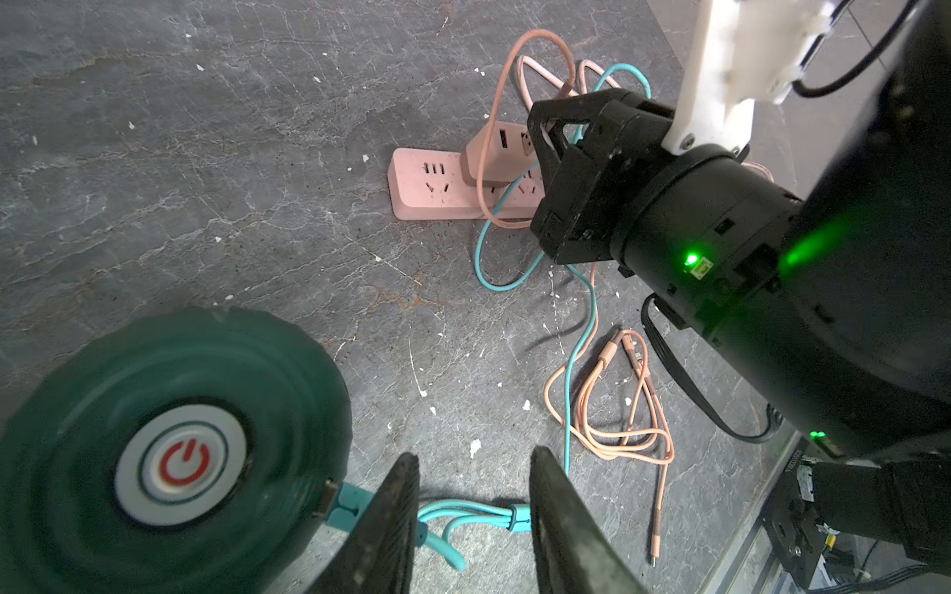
**Question:** How should I move, left or right, to get my gripper in line with the pink power strip?
(A) right
(B) left
**Answer:** (B)

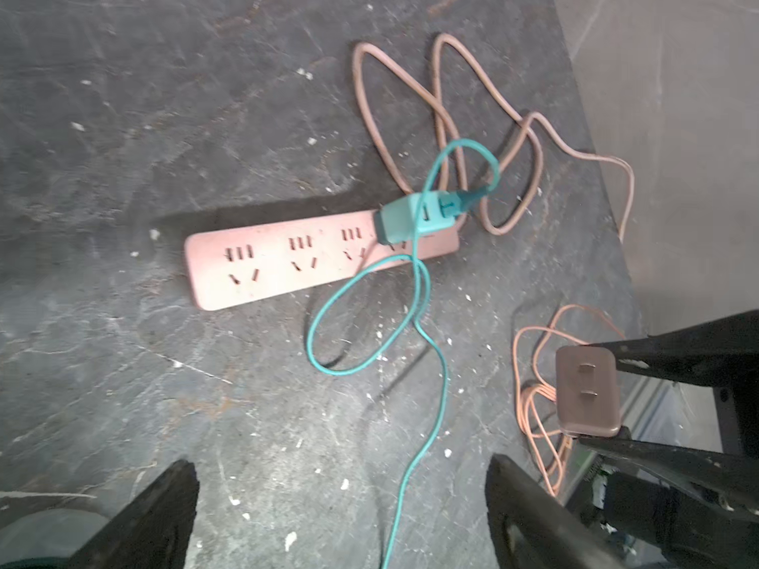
**Question:** How should I move, left or right, to get my gripper in line with the power strip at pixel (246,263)?
(A) right
(B) left
**Answer:** (B)

